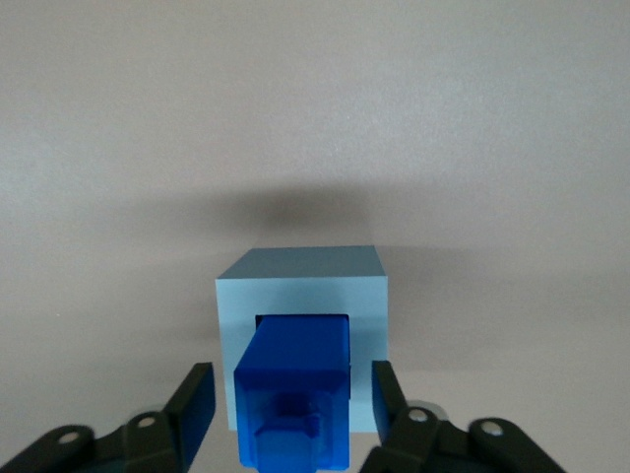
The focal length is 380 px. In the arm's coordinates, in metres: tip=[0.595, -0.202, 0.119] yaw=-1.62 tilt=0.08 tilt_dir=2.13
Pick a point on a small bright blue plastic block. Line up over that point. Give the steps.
Small bright blue plastic block: at (291, 373)
Spot straight below the gripper: (295, 367)
Error right in the image ≈ 0.000 m
Error up in the image ≈ 0.003 m
Image right, in the arm's axes = (cos(yaw), sin(yaw)) = (cos(-1.62), sin(-1.62)) = (-0.049, -0.999)
Image up, in the arm's axes = (-sin(yaw), cos(yaw)) = (0.999, -0.049)
Move = error right × image right + error up × image up = 0.000 × (-0.049, -0.999) + 0.003 × (0.999, -0.049) = (0.003, 0.000) m
Target = tip + move = (0.595, -0.202) + (0.003, 0.000) = (0.598, -0.202) m
Distance to move = √(0.003² + 0.000²) = 0.003 m
Lined up already (within 0.02 m)? 0.003 < 0.02, so yes
